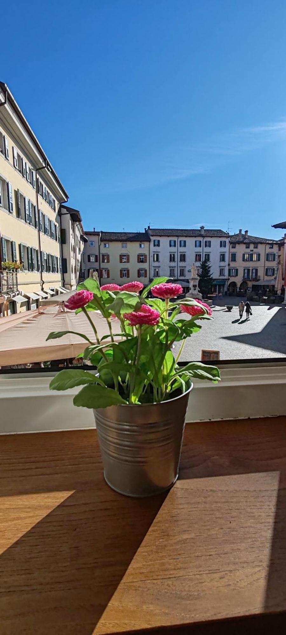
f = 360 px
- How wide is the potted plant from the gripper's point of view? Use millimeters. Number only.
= 211
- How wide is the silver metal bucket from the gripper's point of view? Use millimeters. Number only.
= 113
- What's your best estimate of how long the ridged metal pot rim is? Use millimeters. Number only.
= 117
